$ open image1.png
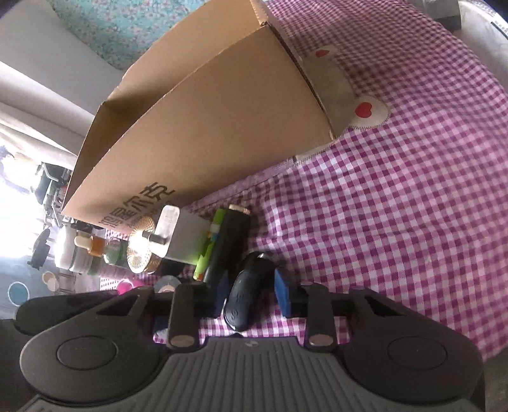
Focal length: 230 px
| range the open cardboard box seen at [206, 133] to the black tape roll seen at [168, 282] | 14.4 centimeters |
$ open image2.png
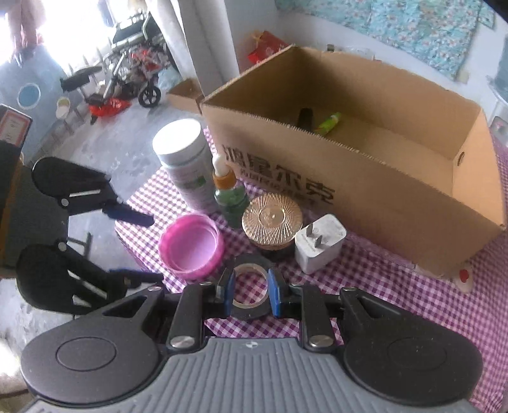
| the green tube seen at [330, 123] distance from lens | 32.5 centimeters |
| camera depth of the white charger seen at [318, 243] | 19.6 centimeters |
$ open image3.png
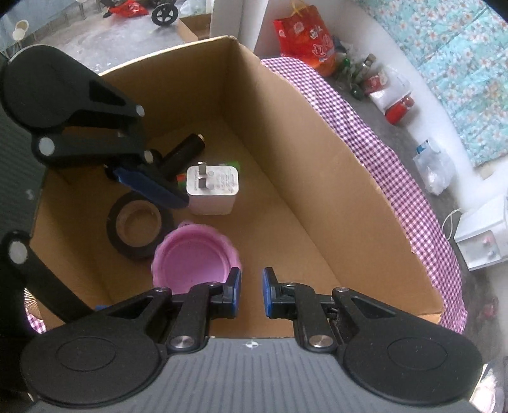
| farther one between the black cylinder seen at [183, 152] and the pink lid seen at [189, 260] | the black cylinder |
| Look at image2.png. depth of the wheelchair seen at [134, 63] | 118.0 centimeters |
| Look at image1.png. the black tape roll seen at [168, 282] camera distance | 21.0 centimeters |
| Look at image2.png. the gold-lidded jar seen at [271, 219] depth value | 22.1 centimeters |
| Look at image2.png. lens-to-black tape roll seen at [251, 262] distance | 22.9 centimeters |
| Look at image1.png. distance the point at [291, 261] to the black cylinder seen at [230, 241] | 5.0 centimeters |
